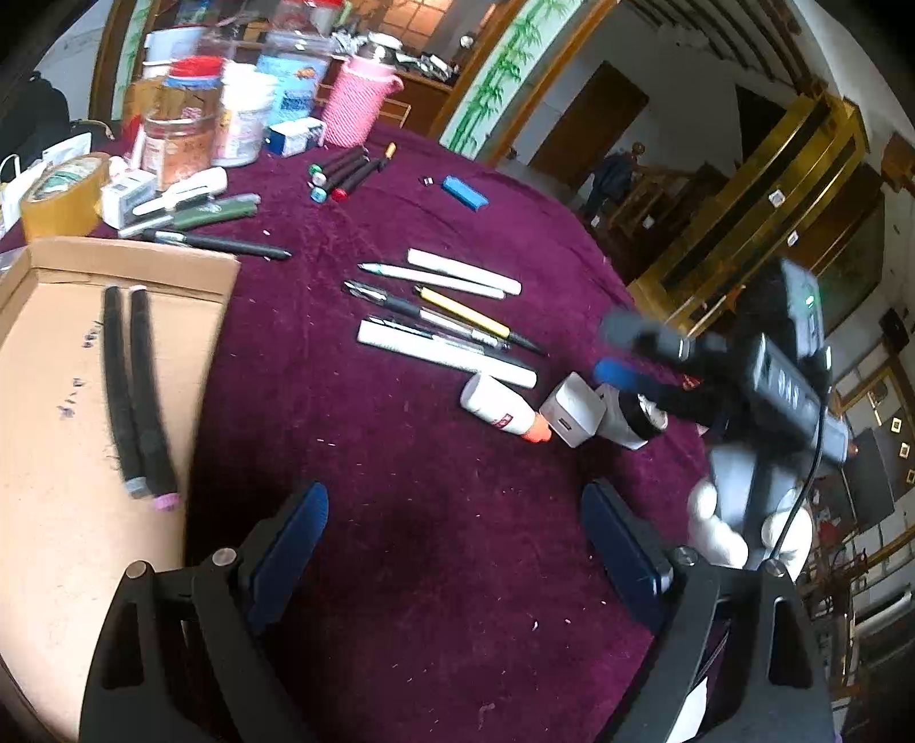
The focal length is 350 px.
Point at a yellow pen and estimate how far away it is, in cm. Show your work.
Location: (433, 298)
Edges: (414, 288), (543, 351)
Size in pixels = √((543 - 414)² + (351 - 288)²) = 144 px
Actual size ≈ 13.2 cm
Depth = focal length · actual size / size in pixels = 350 · 13.2 / 144 = 32.1 cm
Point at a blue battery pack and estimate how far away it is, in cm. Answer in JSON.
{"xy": [456, 187], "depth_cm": 45.6}
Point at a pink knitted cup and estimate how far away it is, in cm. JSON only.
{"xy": [363, 104], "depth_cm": 36.1}
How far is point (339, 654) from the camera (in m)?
0.122
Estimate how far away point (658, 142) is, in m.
3.495
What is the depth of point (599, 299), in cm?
49.1
